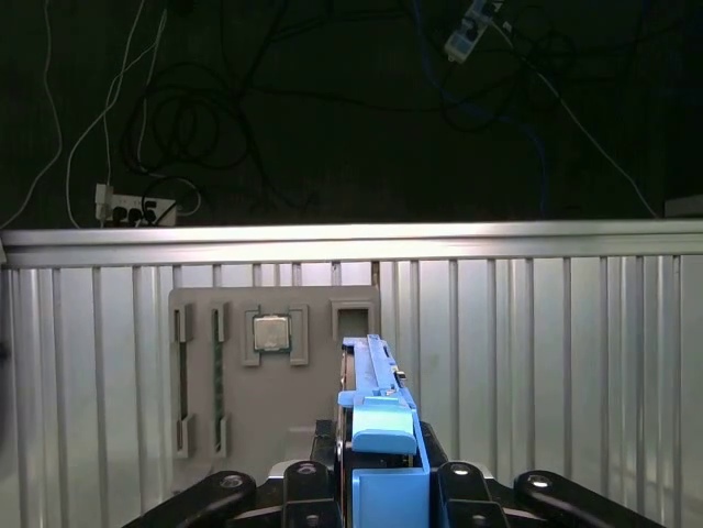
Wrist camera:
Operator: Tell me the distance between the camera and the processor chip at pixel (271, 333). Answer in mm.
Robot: 417
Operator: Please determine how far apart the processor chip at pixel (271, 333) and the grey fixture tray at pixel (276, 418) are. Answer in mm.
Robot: 87
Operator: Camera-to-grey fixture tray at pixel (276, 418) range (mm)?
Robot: 429
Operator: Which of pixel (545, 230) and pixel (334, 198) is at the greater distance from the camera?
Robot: pixel (334, 198)
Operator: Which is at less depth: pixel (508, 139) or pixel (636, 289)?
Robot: pixel (636, 289)
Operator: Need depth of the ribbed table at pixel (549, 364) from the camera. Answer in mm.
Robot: 450
